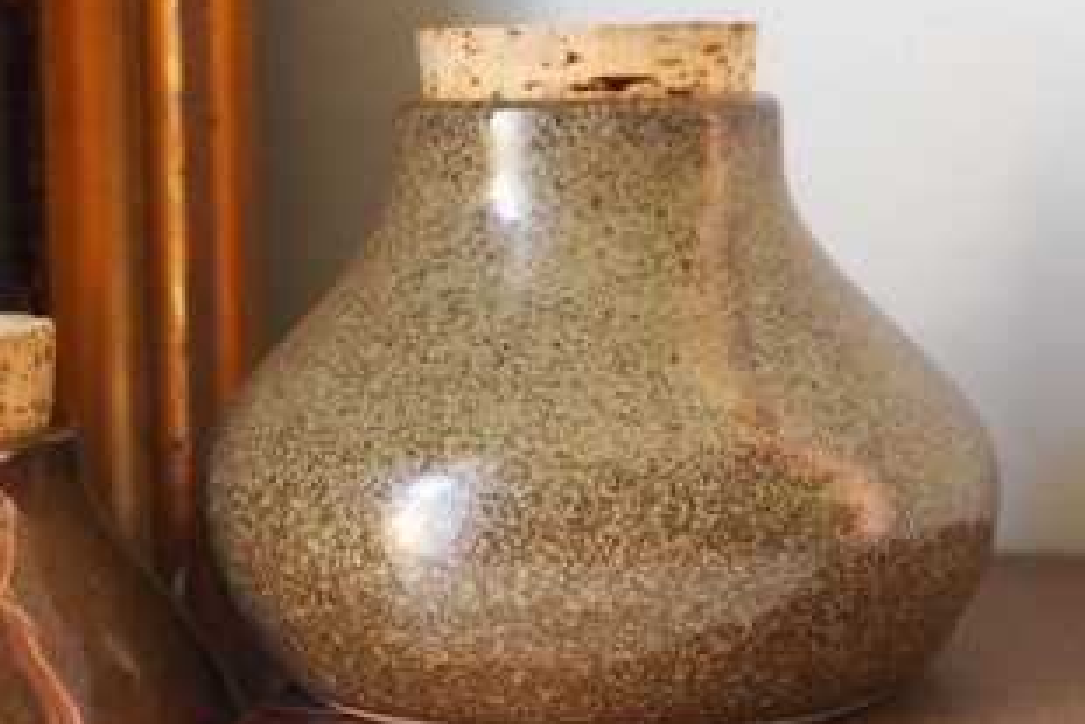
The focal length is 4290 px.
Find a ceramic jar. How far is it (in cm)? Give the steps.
Pixel: (600, 424)
Edges: (341, 285), (957, 613)
Size in pixels = sqrt((957 - 341)^2 + (613 - 285)^2) = 698 px
Actual size ≈ 7.9 cm
Distance from the camera = focal length * actual size / size in pixels = 4290 * 7.9 / 698 = 48.6 cm
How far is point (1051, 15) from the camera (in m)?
0.573
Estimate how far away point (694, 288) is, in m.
0.485
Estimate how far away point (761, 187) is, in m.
0.495
